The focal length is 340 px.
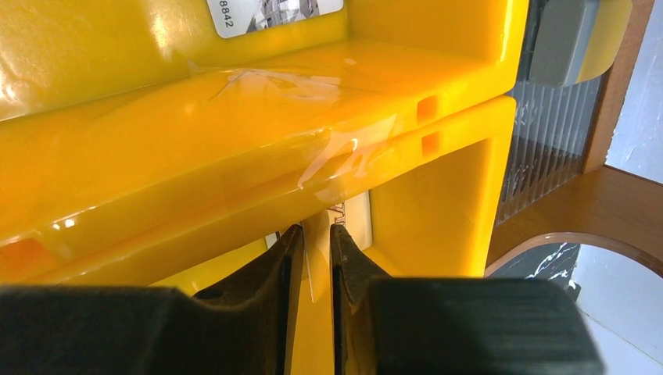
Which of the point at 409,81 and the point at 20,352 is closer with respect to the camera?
the point at 20,352

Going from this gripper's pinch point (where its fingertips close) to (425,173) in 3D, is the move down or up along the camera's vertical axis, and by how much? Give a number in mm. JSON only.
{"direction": "up", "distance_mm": 25}

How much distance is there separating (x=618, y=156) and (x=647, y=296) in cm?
17.5

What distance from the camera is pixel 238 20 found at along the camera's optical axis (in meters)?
0.121

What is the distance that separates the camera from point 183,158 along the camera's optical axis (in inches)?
2.55

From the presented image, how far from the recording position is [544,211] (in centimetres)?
25.2

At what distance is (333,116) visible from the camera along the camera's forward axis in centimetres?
7.3

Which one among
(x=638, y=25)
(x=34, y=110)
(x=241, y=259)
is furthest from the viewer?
(x=638, y=25)

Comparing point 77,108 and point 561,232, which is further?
point 561,232

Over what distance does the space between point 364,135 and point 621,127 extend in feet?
1.236

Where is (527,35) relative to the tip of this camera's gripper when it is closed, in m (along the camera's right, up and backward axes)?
(0.117, 0.105, -0.038)

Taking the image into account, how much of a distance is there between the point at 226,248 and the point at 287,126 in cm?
2.8

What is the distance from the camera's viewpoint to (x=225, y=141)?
2.69 inches

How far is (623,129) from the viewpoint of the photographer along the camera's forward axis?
1.081 ft

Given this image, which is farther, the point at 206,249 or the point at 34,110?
the point at 34,110

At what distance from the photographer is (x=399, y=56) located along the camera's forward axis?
10.8cm

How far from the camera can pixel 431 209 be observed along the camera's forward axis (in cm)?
14.2

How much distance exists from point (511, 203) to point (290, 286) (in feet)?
0.715

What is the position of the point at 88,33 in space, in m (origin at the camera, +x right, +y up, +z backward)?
(-0.075, 0.048, -0.103)

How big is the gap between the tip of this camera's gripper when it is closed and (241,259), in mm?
42

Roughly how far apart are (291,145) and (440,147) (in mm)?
43

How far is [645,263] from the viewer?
0.206 meters

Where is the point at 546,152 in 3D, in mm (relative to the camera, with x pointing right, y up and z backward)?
(162, 29, -254)

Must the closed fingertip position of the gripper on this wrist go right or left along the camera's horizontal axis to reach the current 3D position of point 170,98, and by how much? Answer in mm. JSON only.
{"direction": "left", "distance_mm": 39}

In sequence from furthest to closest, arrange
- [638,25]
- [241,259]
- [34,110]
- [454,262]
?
[638,25] → [241,259] → [454,262] → [34,110]

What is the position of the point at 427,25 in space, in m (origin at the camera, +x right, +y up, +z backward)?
(0.030, 0.052, -0.106)

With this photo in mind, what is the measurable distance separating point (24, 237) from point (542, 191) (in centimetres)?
30.3
